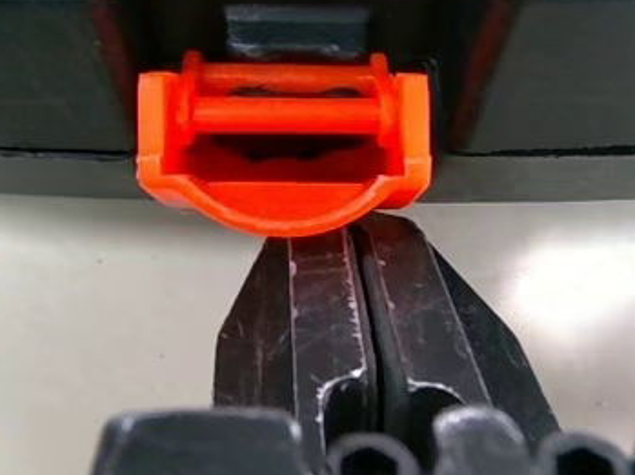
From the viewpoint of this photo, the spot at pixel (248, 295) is 7.7 cm away.
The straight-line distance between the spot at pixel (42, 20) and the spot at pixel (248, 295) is 3.4 cm.
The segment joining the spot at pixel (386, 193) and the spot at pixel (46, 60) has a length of 3.5 cm.
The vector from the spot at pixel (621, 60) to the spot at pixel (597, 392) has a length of 5.8 cm.
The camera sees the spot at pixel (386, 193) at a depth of 7.1 cm.
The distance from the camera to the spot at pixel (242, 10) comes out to 7.0 cm.
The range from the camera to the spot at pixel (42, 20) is 6.1 cm.
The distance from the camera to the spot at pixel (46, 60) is 6.6 cm.
